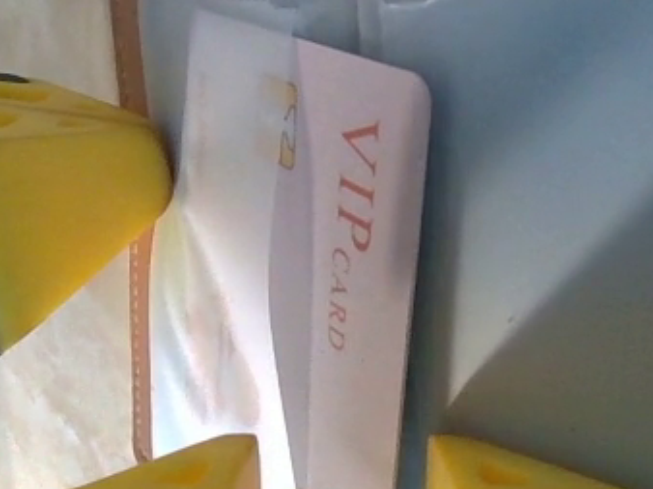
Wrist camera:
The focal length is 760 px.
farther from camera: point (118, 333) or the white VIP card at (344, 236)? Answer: point (118, 333)
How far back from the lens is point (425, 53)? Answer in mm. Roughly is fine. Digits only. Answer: 88
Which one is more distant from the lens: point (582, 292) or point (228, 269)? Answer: point (228, 269)
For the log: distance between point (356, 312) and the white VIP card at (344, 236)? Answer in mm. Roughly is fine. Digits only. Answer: 11
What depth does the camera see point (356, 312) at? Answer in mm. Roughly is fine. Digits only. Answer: 106
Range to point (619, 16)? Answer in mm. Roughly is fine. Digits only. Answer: 68
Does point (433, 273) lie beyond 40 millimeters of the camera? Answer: yes
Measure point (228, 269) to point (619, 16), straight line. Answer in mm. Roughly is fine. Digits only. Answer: 82
